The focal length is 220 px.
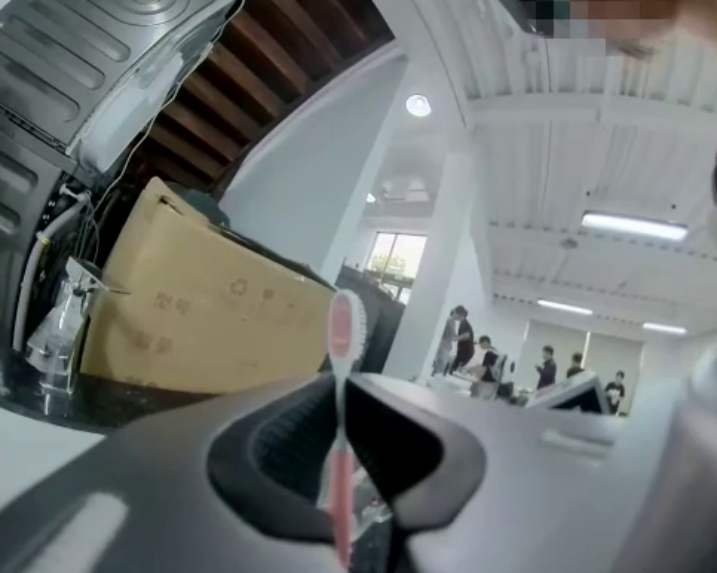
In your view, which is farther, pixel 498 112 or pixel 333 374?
pixel 498 112

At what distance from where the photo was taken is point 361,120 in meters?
1.04

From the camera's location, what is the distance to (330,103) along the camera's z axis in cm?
138.6

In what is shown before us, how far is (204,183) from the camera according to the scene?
5.757 feet

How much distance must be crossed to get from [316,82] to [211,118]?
2.964 feet

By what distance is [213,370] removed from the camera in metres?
0.36

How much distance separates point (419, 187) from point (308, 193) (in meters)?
2.09

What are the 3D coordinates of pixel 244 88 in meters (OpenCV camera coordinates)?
(-0.772, -1.379, 1.084)

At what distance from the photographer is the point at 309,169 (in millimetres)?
1144

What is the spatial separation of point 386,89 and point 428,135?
1.07 metres

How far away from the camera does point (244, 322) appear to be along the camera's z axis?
0.39 meters

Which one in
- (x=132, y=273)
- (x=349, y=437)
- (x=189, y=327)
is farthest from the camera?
(x=189, y=327)

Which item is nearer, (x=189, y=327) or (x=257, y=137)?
(x=189, y=327)

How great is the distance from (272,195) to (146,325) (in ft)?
4.09

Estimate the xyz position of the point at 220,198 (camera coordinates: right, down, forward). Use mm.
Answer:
(-1427, -904, 1947)

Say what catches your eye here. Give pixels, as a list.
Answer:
- pink toothbrush (342, 456)

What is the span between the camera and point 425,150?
2110 millimetres

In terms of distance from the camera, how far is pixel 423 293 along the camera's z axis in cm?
151.5
